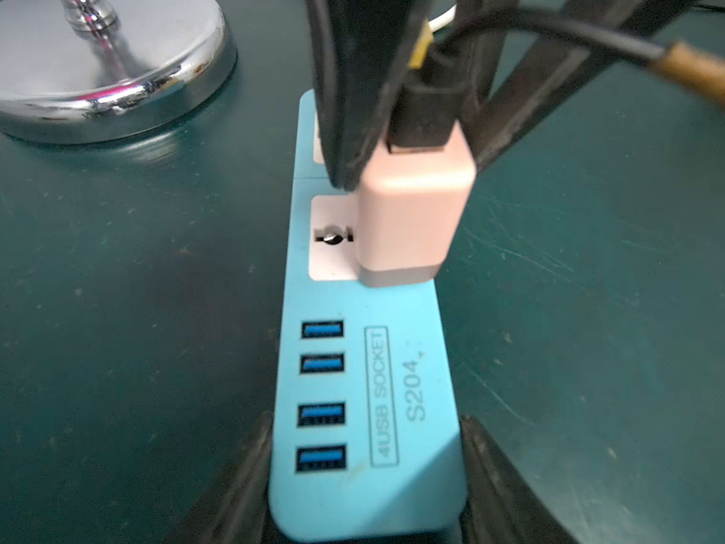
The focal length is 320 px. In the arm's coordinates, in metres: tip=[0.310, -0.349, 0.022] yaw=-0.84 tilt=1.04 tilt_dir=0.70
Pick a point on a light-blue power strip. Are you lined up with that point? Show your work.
Light-blue power strip: at (361, 395)
Where the gripper would land if lowered vertically: (370, 436)
Offset right in the picture ≈ -0.002 m
Offset up in the picture ≈ 0.006 m
Picture right, in the arm's axes = (cos(yaw), sin(yaw)) = (cos(-0.84), sin(-0.84)) = (0.667, -0.745)
Picture up, in the arm's axes = (-sin(yaw), cos(yaw)) = (0.745, 0.667)
Move = offset right × picture right + offset up × picture up = -0.002 × (0.667, -0.745) + 0.006 × (0.745, 0.667) = (0.003, 0.005) m
New position = tip + move = (0.310, -0.349) + (0.003, 0.005) = (0.313, -0.344) m
Length of the move = √(0.003² + 0.005²) = 0.006 m
Lined up (within 0.02 m)? 0.006 < 0.02, so yes
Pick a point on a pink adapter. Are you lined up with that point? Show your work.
Pink adapter: at (411, 212)
Where the gripper would land if lowered vertically: (370, 436)
Offset right in the picture ≈ 0.008 m
Offset up in the picture ≈ 0.039 m
Picture right, in the arm's axes = (cos(yaw), sin(yaw)) = (cos(-0.84), sin(-0.84)) = (0.667, -0.745)
Picture up, in the arm's axes = (-sin(yaw), cos(yaw)) = (0.745, 0.667)
Move = offset right × picture right + offset up × picture up = 0.008 × (0.667, -0.745) + 0.039 × (0.745, 0.667) = (0.034, 0.020) m
New position = tip + move = (0.310, -0.349) + (0.034, 0.020) = (0.344, -0.329) m
Length of the move = √(0.034² + 0.020²) = 0.039 m
Lined up (within 0.02 m)? 0.039 ≥ 0.02, so no
